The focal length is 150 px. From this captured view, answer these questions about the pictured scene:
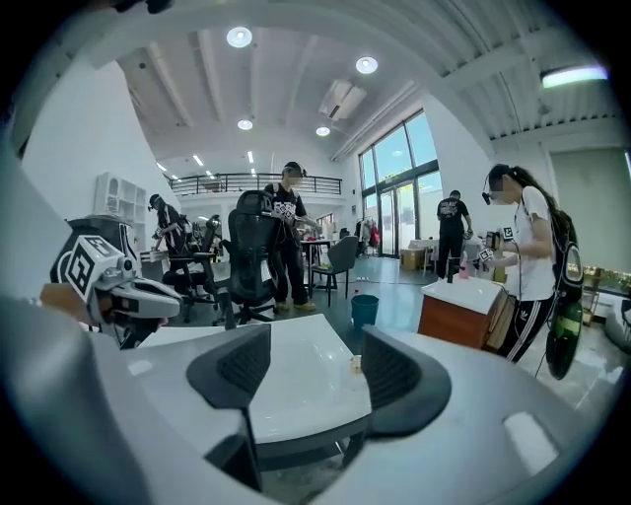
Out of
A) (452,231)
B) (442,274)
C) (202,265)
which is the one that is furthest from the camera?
(442,274)

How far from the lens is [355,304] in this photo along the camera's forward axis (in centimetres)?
111.0

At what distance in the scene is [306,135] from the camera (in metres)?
5.486

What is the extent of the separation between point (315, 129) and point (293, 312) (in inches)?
280.01

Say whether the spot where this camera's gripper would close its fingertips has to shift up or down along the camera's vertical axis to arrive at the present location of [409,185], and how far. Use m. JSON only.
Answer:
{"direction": "up", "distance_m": 2.108}

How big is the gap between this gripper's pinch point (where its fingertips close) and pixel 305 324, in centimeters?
48.5

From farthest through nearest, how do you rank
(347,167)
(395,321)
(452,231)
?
(347,167), (452,231), (395,321)

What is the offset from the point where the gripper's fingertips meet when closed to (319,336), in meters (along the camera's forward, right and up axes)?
(0.362, 0.022, -0.231)

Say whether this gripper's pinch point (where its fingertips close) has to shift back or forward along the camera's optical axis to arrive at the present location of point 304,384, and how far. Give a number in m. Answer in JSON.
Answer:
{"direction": "forward", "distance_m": 0.182}

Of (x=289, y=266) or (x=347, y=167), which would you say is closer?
(x=289, y=266)

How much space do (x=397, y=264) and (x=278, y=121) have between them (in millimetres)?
7027

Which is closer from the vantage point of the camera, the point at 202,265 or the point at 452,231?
the point at 202,265

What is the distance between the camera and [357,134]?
14.818ft

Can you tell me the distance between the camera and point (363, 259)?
4576 millimetres

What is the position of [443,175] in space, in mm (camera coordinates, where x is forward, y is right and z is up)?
(2489, 2862, 1768)

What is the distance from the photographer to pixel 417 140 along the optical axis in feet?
10.263

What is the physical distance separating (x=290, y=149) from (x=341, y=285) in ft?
19.970

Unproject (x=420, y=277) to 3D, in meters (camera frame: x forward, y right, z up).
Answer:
(2.557, 2.069, -0.471)

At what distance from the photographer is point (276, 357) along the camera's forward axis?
37.5cm

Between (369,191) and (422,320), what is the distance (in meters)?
5.652

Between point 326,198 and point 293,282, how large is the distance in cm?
559.8

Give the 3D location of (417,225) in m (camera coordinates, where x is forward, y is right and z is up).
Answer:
(3.731, 2.920, 0.815)

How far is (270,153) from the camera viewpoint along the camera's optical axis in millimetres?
5410

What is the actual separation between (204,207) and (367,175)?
21.775 feet

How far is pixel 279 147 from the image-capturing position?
5.382m

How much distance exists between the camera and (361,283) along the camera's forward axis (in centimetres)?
247.2

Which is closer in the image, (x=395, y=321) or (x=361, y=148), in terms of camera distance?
(x=395, y=321)
